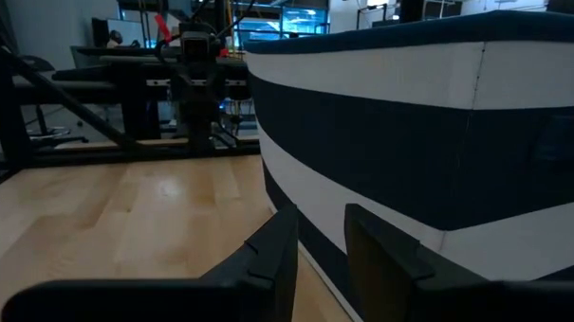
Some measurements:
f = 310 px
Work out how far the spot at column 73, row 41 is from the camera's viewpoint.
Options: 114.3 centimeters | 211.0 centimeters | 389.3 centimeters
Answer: 389.3 centimeters
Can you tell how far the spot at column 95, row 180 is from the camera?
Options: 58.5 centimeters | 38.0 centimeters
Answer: 58.5 centimeters
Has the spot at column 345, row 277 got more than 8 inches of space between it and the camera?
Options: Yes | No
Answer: Yes
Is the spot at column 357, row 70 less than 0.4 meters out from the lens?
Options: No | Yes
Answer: Yes
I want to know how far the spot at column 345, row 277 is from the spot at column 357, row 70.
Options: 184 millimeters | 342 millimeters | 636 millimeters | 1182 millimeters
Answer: 184 millimeters
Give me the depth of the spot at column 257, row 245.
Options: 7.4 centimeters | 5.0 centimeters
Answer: 7.4 centimeters
